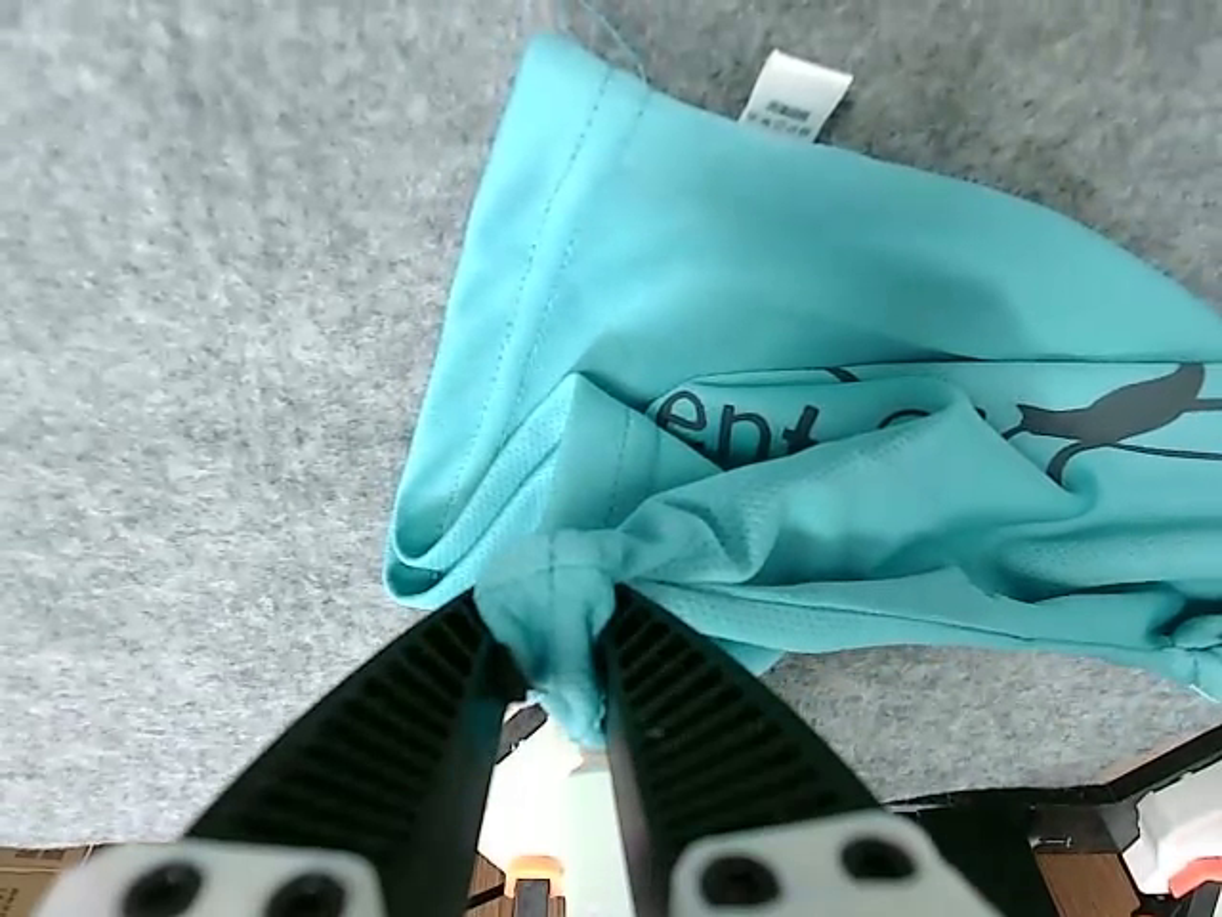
Is the small white label at (791, 94) small enough across to fit a 30mm opening? Write 1 for yes and 0 for no.
=> 1
What is the distance between the camera and the small white label at (791, 94)?
=> 133mm
